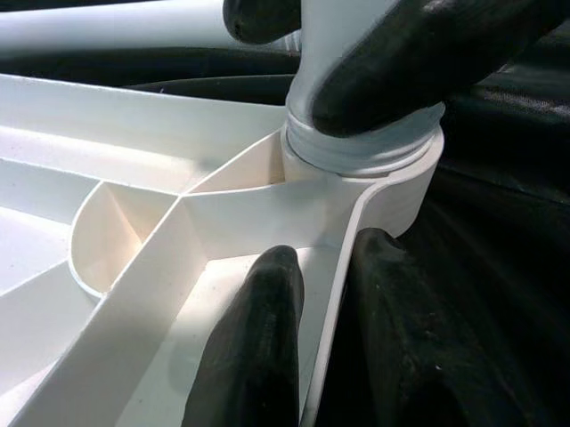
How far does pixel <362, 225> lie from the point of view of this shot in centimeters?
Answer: roughly 10.7 cm
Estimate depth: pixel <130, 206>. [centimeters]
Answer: roughly 13.5 cm
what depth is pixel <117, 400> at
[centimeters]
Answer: roughly 10.2 cm
